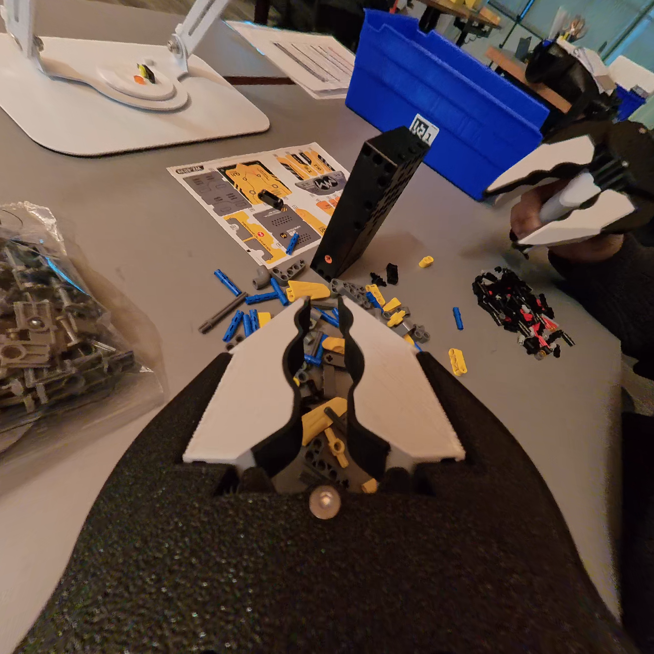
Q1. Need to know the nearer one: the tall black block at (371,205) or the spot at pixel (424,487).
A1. spot at pixel (424,487)

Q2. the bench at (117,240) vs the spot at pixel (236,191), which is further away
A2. spot at pixel (236,191)

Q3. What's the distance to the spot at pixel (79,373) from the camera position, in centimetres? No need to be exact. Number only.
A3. 12

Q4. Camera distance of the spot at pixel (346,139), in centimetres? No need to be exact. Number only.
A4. 38

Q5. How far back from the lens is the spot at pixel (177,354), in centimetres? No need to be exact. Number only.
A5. 16

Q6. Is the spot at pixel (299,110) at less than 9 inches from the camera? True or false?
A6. False.

